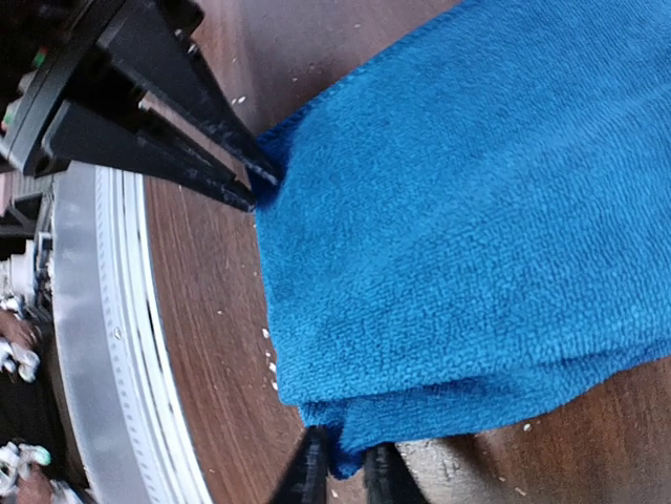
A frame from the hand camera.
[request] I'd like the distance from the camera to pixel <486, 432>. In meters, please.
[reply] 0.09 m
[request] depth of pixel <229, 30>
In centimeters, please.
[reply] 18 cm
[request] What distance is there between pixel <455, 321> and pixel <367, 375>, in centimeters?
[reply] 3 cm
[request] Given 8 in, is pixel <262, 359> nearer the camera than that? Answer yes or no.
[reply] yes
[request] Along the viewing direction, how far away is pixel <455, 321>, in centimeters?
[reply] 8 cm
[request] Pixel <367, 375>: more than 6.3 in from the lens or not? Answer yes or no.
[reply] no
